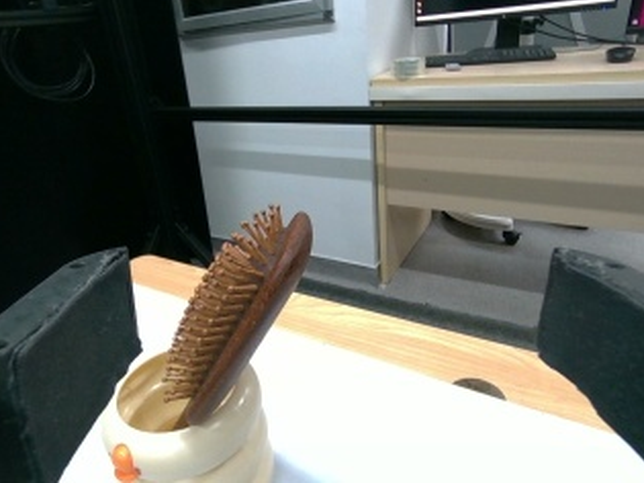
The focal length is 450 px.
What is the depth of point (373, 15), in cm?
130.6
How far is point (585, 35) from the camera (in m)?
1.578
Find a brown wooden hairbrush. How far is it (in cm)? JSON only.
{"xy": [256, 271], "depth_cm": 20.9}
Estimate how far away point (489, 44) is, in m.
1.803
